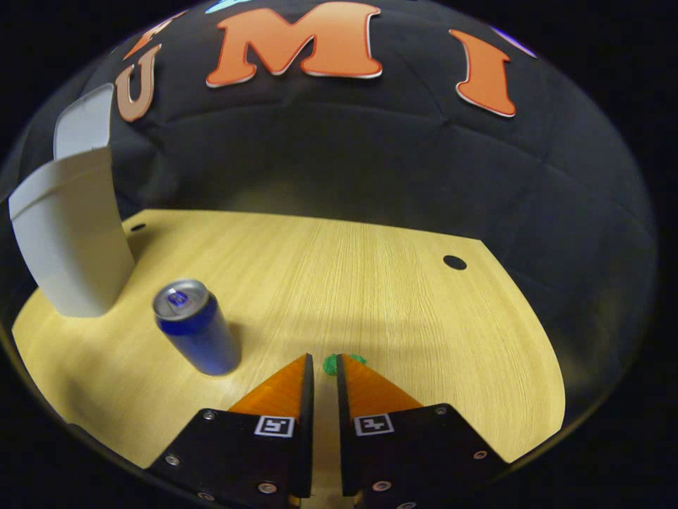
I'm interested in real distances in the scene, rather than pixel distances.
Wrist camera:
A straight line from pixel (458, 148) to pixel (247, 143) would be 462 millimetres long.
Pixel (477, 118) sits 333 millimetres from the camera.
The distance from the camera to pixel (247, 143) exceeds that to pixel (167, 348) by 222 millimetres.
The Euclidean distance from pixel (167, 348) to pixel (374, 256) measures 383 millimetres.
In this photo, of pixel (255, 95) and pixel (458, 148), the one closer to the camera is pixel (255, 95).
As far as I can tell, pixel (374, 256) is 428 millimetres from the camera.
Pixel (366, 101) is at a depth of 346 millimetres.
